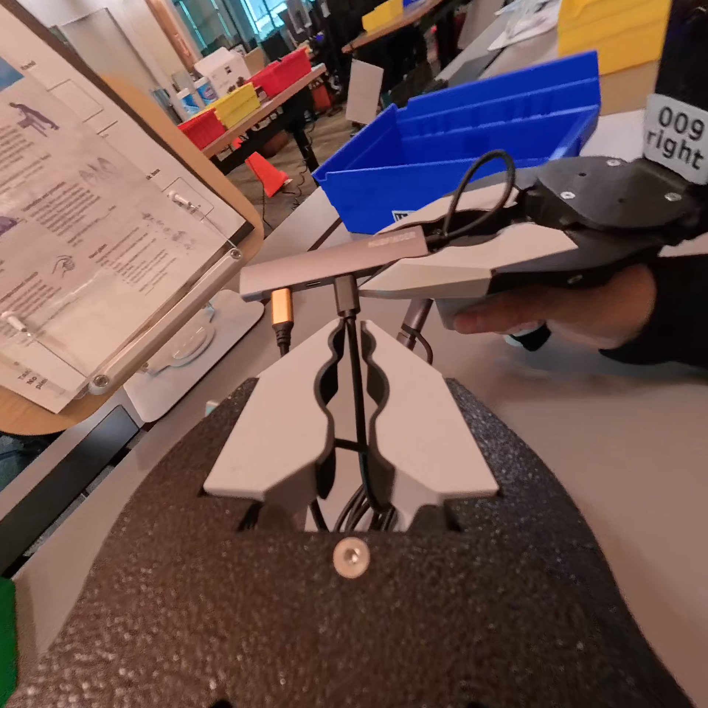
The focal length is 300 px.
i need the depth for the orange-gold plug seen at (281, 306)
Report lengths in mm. Somewhere near 154 mm.
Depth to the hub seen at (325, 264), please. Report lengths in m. It's about 0.158 m away.
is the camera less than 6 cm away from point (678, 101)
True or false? False
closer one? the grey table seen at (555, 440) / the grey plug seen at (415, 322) The grey plug, by the look of it.
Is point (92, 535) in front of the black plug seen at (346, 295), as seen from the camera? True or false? False
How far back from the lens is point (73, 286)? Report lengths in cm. It's 28.8 cm away.
